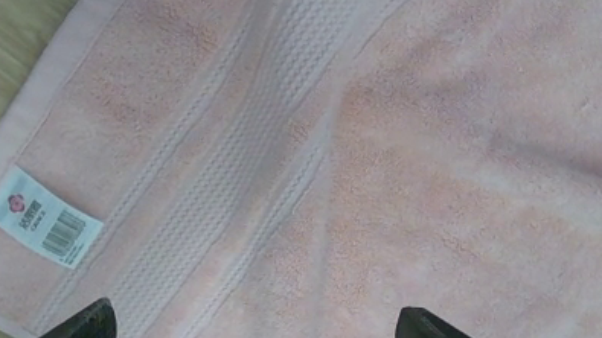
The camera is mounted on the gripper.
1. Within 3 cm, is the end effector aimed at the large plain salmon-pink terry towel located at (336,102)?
no
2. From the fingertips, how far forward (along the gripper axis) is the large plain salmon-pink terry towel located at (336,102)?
Around 15.5 cm to go.
